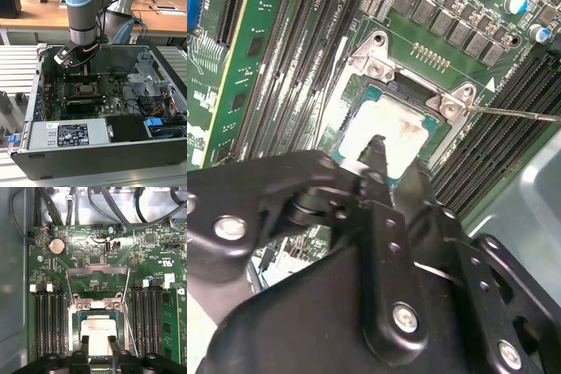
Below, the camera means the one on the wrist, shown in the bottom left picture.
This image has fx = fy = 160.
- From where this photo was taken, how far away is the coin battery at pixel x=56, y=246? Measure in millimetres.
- It's about 198 mm away.
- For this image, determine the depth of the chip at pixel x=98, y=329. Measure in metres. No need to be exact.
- It's about 0.19 m away.
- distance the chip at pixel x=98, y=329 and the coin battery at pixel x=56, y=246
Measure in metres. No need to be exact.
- 0.12 m
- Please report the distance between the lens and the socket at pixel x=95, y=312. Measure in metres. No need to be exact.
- Roughly 0.19 m.
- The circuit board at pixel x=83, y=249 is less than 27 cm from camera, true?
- yes
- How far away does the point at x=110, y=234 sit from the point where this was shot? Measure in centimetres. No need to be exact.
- I'd say 21 cm.
